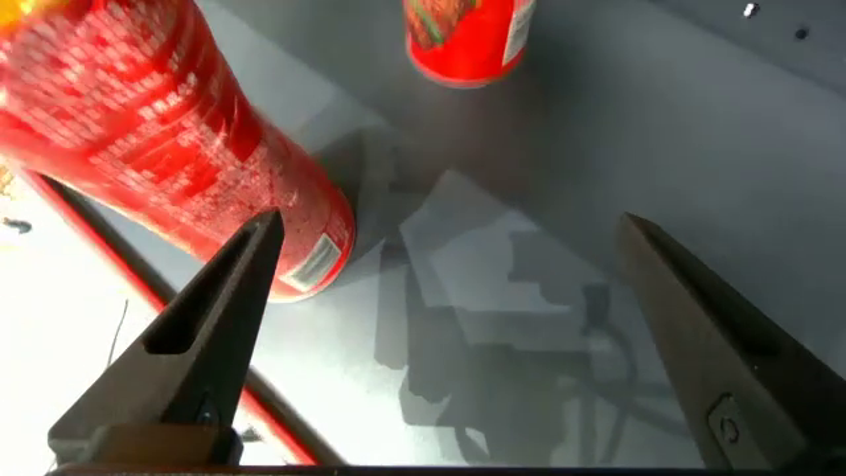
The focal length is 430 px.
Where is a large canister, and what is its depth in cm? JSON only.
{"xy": [130, 119], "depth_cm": 9.7}
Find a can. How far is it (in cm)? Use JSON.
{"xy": [465, 33], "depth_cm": 19.9}
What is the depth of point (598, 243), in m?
0.214
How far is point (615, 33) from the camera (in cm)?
25.6
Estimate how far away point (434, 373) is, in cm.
19.8
